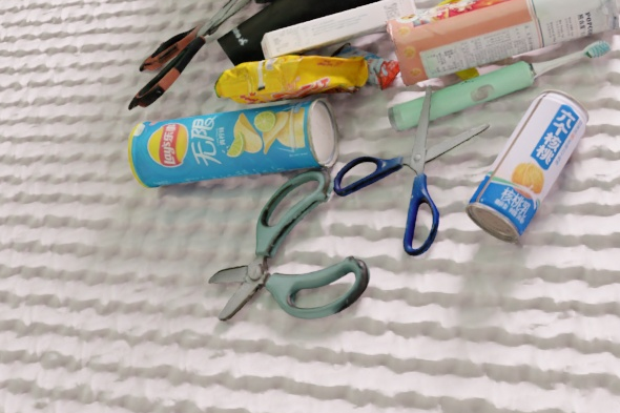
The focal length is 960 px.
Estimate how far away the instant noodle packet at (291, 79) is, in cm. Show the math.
Edges: (215, 86), (368, 67)
Actual size across the view ~ 15.6 cm
Apparent size = sqrt((368 - 215)**2 + (86 - 67)**2) = 154 px
Depth = focal length * actual size / apparent size = 960 * 15.6 / 154 = 97.2 cm
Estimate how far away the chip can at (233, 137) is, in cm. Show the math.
Edges: (128, 156), (337, 131)
Actual size across the view ~ 21.6 cm
Apparent size = sqrt((337 - 128)**2 + (156 - 131)**2) = 210 px
Depth = focal length * actual size / apparent size = 960 * 21.6 / 210 = 98.7 cm
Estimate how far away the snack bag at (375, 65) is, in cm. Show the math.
Edges: (334, 52), (396, 78)
Actual size across the view ~ 7.1 cm
Apparent size = sqrt((396 - 334)**2 + (78 - 52)**2) = 67 px
Depth = focal length * actual size / apparent size = 960 * 7.1 / 67 = 101.7 cm
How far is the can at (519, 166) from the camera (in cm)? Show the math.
Edges: (572, 97), (486, 231)
Actual size across the view ~ 14.0 cm
Apparent size = sqrt((572 - 486)**2 + (231 - 97)**2) = 159 px
Depth = focal length * actual size / apparent size = 960 * 14.0 / 159 = 84.5 cm
